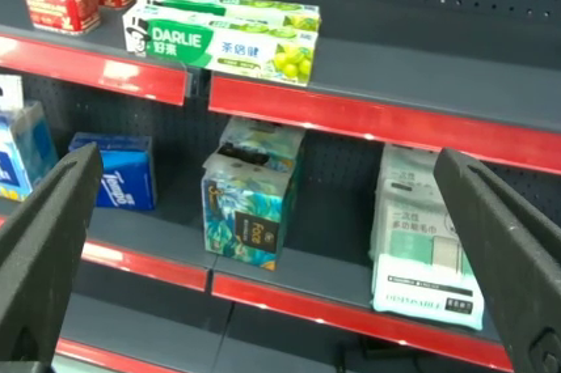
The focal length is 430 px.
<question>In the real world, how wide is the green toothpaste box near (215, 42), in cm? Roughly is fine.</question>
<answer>About 6 cm.</answer>
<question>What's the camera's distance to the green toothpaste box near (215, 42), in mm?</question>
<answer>About 482 mm.</answer>
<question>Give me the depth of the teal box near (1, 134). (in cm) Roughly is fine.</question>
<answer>About 76 cm.</answer>
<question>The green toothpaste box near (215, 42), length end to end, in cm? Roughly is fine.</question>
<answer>About 22 cm.</answer>
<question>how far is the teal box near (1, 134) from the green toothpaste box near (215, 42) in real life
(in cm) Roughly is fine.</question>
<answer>About 48 cm.</answer>
